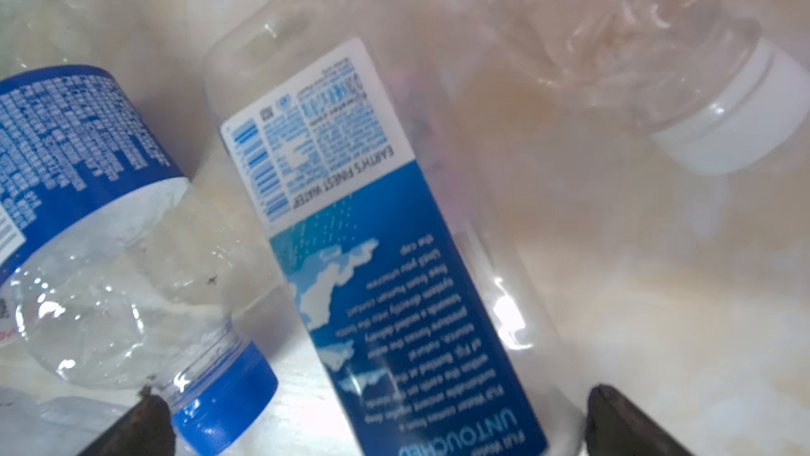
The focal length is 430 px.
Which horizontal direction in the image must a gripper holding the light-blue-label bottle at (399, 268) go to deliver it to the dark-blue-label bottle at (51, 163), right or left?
left

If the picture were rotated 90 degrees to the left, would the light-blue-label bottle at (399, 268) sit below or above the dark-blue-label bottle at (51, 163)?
above

